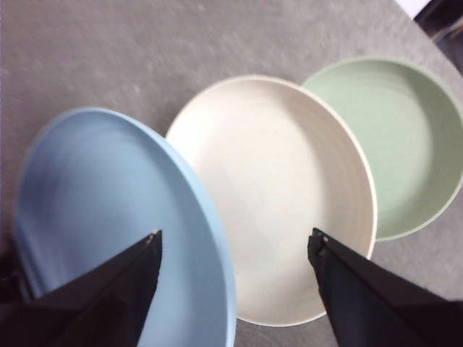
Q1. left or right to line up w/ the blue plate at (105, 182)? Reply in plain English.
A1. The lateral correction needed for the blue plate is to the left.

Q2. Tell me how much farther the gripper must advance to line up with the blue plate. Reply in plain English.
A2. The along-axis distance from the fingertips to the blue plate works out to 4.0 in.

